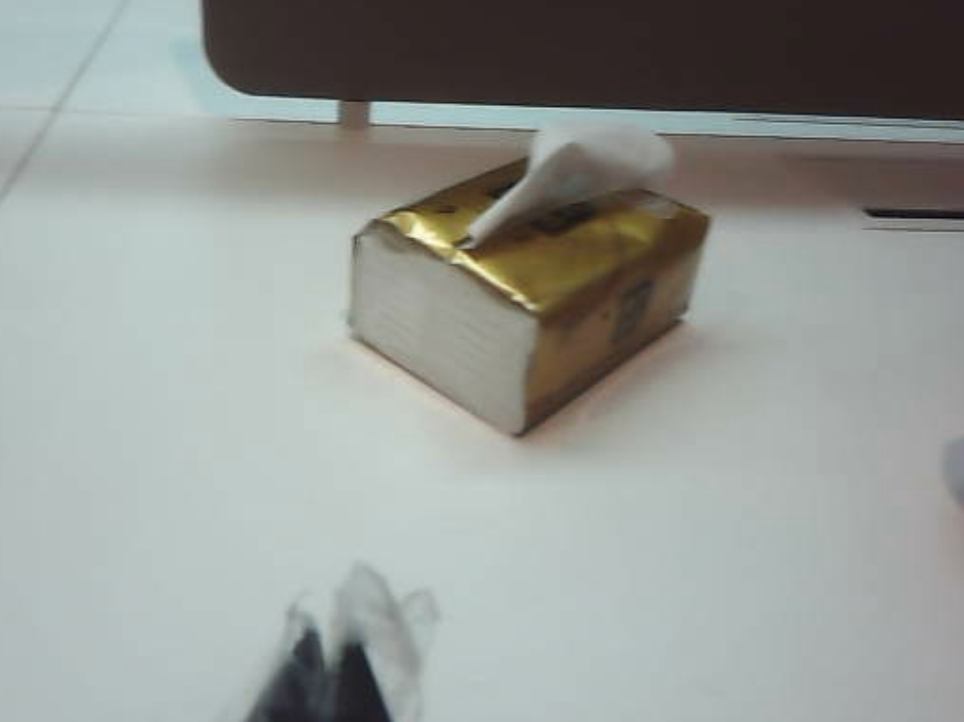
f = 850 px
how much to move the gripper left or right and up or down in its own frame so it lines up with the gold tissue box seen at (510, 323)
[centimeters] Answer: 4.4 right / 7.4 down
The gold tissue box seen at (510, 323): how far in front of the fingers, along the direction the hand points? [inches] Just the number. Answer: 8.5
